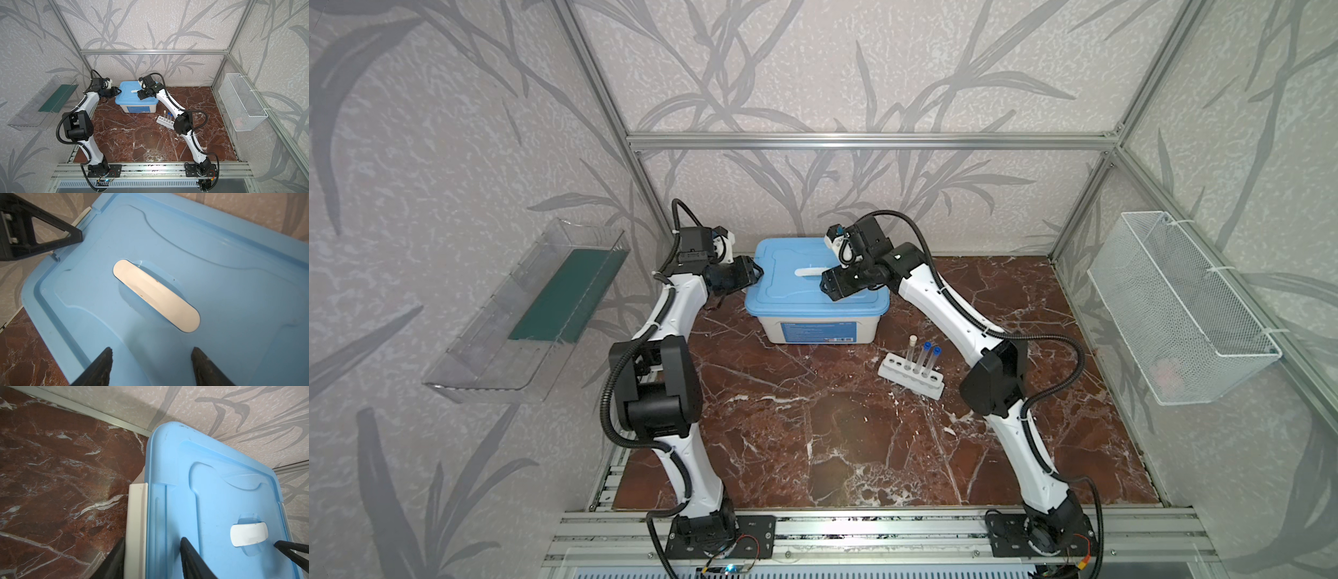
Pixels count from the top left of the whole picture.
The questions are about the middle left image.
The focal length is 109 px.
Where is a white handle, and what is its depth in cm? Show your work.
Pixel: (155, 294)
Edge pixels: (117, 262), (197, 327)
Apparent size = sqrt((197 - 117)^2 + (327 - 262)^2) = 103 px
Actual size ≈ 11.1 cm
Distance from the camera = focal length * actual size / apparent size = 109 * 11.1 / 103 = 11.7 cm
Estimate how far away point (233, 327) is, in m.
0.09
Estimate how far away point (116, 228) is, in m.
0.16
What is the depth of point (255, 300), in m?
0.10
